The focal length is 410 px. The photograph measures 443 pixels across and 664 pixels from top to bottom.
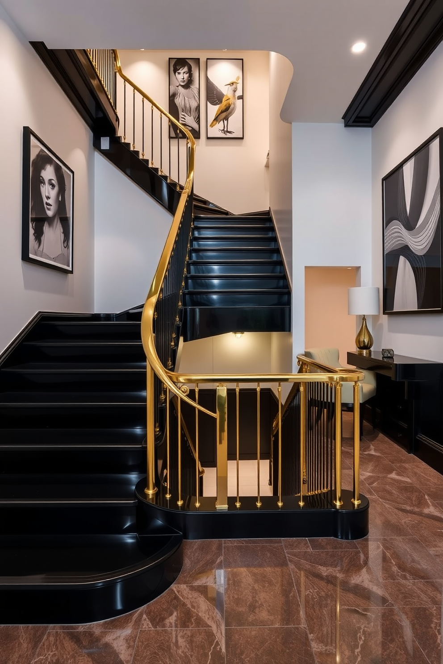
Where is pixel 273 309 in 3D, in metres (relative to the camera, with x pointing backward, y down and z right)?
(-5.29, -0.30, 0.67)

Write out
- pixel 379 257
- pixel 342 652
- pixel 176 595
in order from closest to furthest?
pixel 342 652, pixel 176 595, pixel 379 257

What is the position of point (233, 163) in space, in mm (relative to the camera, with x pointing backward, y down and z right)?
(-8438, -3456, 252)

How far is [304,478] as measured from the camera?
277 centimetres

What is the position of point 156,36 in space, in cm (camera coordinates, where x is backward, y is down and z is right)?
(-375, -269, -59)

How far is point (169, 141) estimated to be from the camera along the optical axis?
7.94 meters

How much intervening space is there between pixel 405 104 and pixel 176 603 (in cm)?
497

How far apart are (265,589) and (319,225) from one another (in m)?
4.45

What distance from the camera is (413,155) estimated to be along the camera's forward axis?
4.14 meters

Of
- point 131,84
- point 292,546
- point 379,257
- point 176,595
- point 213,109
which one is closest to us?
point 176,595

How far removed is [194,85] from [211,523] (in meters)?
8.66

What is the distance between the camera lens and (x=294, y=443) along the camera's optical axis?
4.16 m

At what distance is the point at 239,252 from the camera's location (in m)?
6.09

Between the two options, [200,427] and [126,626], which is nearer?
[126,626]

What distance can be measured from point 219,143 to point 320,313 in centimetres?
403

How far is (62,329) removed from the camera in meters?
4.22

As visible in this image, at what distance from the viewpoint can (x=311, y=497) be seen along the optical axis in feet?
8.63

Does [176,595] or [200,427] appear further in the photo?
[200,427]

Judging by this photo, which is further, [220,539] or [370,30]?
[370,30]

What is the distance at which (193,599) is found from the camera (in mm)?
1996

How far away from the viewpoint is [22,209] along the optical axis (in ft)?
12.7

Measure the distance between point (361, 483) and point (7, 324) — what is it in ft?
10.9

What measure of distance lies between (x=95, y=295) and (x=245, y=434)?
393cm
